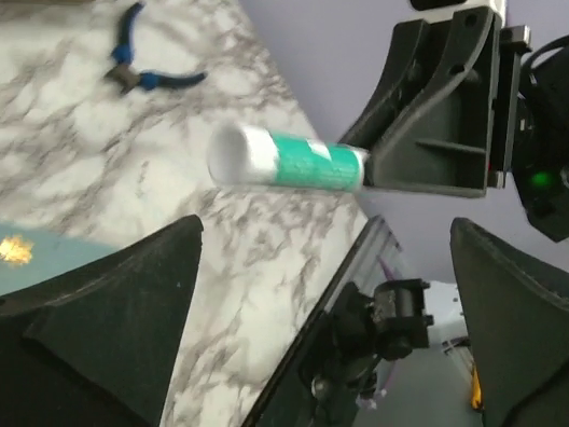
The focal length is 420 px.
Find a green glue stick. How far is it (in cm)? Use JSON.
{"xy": [247, 154], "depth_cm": 11.9}
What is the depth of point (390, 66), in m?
0.24
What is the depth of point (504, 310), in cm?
9.9
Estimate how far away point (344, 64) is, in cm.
76.3
